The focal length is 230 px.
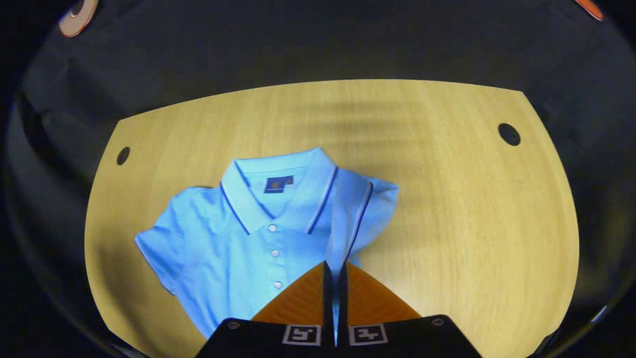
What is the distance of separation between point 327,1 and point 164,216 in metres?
0.447

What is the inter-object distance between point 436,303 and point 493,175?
239 millimetres

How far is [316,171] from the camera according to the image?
11.88 inches

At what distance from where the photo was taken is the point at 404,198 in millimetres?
286

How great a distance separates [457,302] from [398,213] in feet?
0.572

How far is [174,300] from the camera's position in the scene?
254 mm

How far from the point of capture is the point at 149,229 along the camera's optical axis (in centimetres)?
31.2

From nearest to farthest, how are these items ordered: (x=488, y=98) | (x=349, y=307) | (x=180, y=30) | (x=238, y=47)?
(x=349, y=307) < (x=180, y=30) < (x=238, y=47) < (x=488, y=98)

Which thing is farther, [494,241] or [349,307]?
[494,241]

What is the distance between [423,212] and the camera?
0.898 ft

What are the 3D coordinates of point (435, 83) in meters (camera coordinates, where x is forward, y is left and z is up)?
(0.371, -0.240, 0.222)

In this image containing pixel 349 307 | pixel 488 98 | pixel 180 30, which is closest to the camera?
pixel 349 307

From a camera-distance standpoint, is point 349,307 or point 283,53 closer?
point 349,307

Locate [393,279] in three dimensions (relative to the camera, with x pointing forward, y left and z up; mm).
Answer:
(243, -93, -145)

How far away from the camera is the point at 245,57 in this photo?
0.312 meters

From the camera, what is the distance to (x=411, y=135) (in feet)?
1.069

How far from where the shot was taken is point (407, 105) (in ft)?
1.159

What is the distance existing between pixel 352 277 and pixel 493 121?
0.419 metres

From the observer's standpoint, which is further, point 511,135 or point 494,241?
point 511,135

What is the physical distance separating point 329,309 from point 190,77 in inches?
18.50

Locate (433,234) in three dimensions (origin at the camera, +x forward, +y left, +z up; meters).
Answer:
(0.259, -0.152, -0.086)

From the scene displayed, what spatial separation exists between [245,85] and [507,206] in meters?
0.543

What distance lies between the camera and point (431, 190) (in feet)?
0.934
